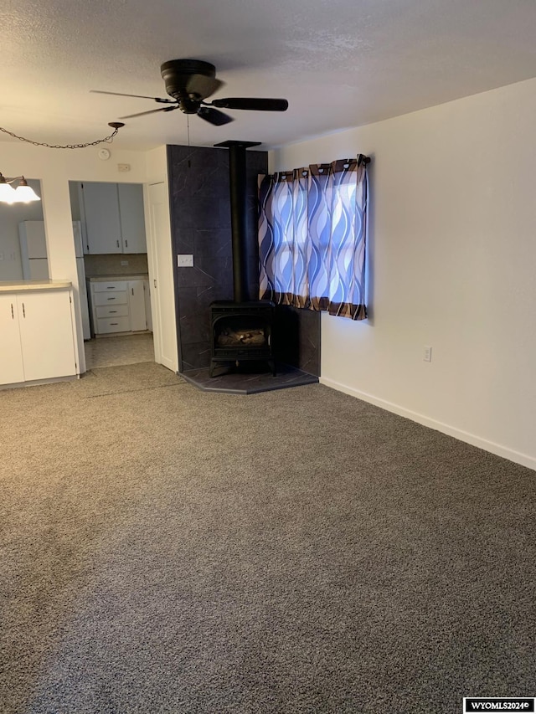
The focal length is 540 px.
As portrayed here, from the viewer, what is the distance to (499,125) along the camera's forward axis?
132 inches

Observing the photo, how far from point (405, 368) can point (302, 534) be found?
2022mm

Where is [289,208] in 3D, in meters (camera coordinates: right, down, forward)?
(0.21, -1.48, 5.38)

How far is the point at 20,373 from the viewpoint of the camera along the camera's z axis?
5289 mm

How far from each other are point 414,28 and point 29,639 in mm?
2910

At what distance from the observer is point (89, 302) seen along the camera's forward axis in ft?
25.8

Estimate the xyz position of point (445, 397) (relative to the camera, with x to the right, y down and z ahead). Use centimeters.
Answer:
(131, 30, 399)

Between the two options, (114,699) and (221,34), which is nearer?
(114,699)

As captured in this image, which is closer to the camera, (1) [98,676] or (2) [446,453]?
(1) [98,676]

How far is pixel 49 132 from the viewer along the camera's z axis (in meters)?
4.48

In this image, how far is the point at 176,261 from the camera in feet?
18.2

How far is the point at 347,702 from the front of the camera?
175 cm

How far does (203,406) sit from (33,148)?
2.97 meters

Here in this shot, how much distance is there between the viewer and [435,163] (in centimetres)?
385

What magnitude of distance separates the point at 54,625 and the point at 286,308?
4199 mm

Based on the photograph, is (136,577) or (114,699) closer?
(114,699)

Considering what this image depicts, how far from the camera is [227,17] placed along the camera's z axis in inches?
85.4

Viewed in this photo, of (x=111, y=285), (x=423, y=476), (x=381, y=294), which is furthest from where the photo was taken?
(x=111, y=285)

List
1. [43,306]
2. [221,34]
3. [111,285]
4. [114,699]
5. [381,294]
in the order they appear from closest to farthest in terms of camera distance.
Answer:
[114,699]
[221,34]
[381,294]
[43,306]
[111,285]

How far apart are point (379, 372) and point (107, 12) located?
332 centimetres

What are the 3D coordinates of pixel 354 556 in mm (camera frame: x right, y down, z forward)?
(407, 936, 2547)

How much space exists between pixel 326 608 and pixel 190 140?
4260 mm

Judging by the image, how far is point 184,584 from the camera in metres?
2.36
